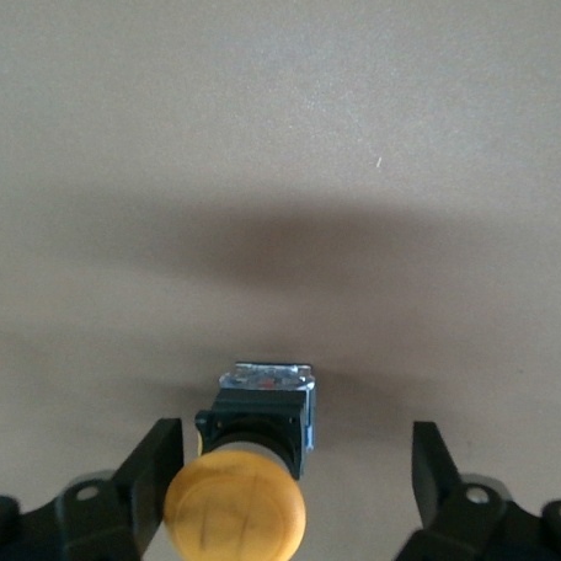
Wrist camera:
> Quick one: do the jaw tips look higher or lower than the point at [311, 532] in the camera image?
higher
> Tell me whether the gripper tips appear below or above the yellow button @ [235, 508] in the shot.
above
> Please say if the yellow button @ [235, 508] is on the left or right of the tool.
left
